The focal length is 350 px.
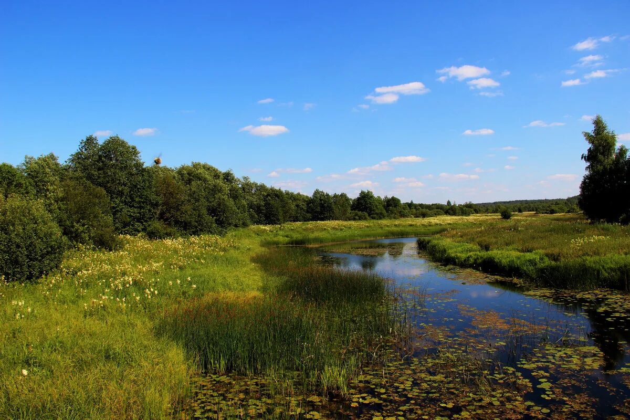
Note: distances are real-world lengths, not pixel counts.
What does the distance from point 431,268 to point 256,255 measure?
38.7ft

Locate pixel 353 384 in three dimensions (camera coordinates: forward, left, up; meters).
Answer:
(6.84, -0.74, -3.40)

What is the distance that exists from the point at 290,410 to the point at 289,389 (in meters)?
0.62

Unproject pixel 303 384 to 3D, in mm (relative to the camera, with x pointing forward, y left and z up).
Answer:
(6777, 229, -3367)

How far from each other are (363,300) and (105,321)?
8.31m

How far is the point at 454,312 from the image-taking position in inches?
471

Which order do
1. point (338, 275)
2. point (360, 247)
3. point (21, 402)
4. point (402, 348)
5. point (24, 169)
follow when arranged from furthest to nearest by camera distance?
point (24, 169)
point (360, 247)
point (338, 275)
point (402, 348)
point (21, 402)

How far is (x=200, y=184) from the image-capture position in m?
49.7

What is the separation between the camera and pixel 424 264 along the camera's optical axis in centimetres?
2406

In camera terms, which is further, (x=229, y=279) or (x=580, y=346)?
(x=229, y=279)

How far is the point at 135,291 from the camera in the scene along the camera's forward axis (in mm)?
11078

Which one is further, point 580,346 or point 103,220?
point 103,220

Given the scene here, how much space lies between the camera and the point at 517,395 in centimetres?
628

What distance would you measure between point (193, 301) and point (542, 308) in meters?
11.6

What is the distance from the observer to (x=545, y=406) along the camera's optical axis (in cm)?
592

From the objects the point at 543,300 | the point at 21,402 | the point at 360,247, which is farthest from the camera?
the point at 360,247

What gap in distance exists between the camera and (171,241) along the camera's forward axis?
22.0m

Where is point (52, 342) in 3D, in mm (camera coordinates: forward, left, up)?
(7000, 5240, -2638)

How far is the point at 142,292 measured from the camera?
11.2 m

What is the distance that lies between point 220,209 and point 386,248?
19.7 metres

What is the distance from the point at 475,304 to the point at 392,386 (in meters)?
7.77

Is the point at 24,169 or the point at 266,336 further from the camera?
the point at 24,169

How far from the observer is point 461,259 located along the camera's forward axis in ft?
75.5
